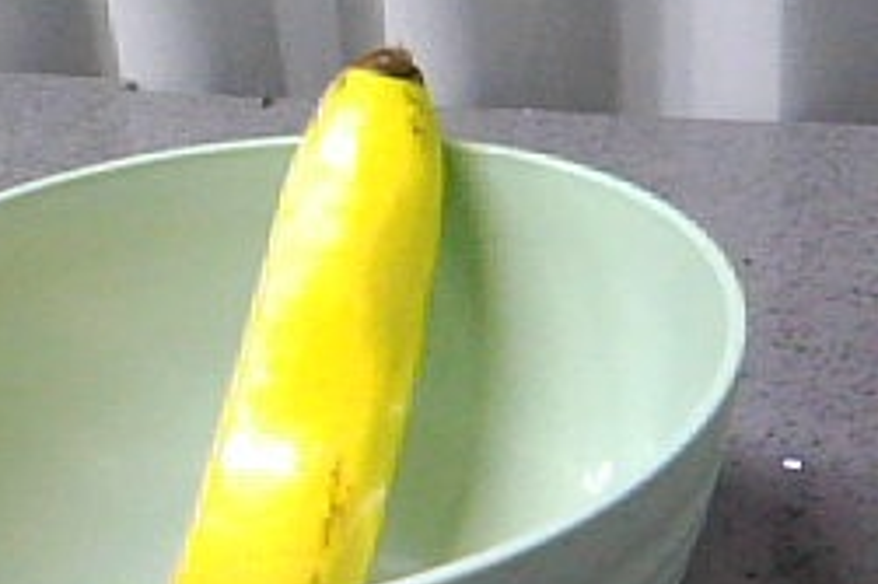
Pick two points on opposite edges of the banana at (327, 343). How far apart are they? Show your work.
True span ≈ 3.8 cm
Edges: (248, 321), (417, 368)
Apparent span = √((417 - 248)² + (368 - 321)²) = 175 px
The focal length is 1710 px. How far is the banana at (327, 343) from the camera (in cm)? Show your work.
Distance = focal length · true span / apparent span = 1710 · 3.8 / 175 = 37.1 cm
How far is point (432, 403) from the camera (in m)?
0.417
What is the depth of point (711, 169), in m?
0.635
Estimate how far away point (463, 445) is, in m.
0.414
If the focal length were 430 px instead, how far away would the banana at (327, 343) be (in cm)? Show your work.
Distance = focal length · true span / apparent span = 430 · 3.8 / 175 = 9.3 cm
